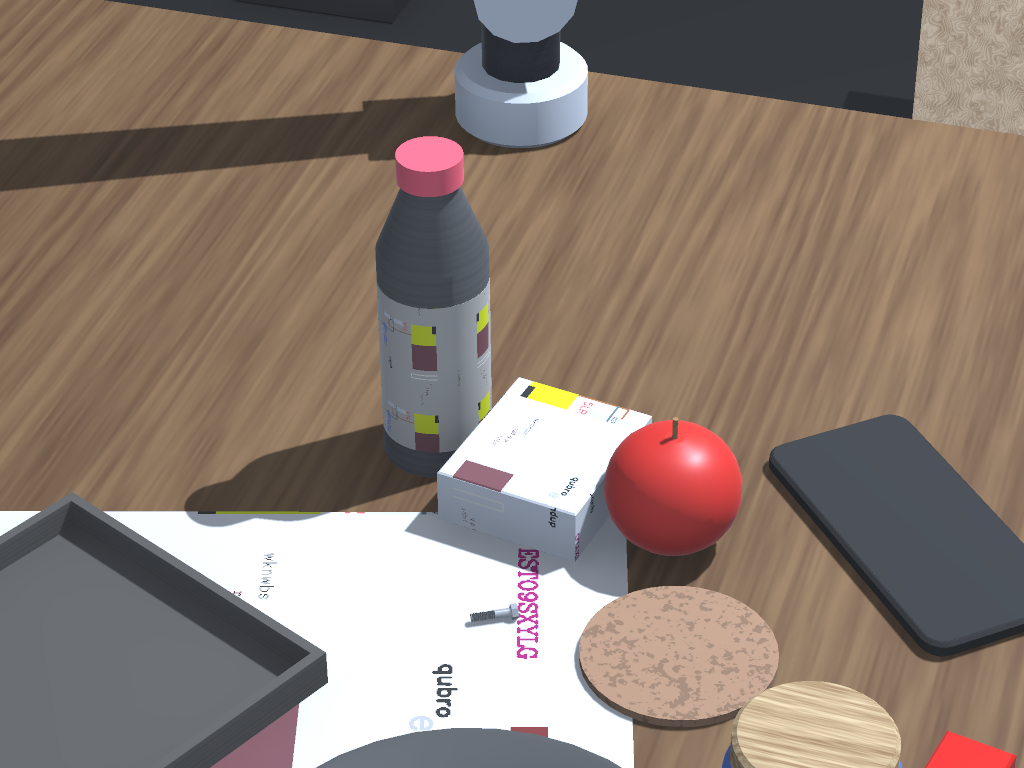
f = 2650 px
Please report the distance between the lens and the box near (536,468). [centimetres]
~119.8 cm
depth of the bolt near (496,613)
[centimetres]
~115.4 cm
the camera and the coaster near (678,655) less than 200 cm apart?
yep
